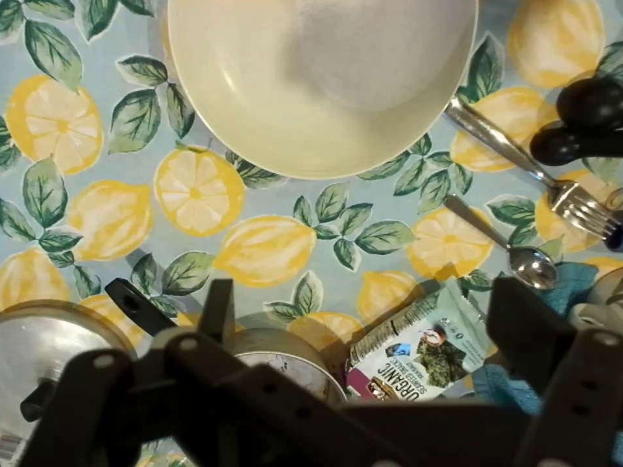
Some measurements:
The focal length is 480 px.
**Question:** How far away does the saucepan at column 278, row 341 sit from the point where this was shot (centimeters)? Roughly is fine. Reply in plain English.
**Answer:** The range from the camera to the saucepan at column 278, row 341 is 43 cm.

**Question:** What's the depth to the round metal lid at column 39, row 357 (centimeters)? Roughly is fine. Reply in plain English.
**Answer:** From the lens, the round metal lid at column 39, row 357 is about 42 cm away.

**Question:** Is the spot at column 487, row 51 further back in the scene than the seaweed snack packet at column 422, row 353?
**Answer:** no

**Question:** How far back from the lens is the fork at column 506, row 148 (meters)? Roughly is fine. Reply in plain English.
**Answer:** The camera sees the fork at column 506, row 148 at a depth of 0.41 m.

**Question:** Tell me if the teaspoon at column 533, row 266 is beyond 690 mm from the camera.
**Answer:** no

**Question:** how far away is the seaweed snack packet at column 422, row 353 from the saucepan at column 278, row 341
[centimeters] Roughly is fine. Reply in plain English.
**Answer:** The saucepan at column 278, row 341 and the seaweed snack packet at column 422, row 353 sit about 13 cm from each other.

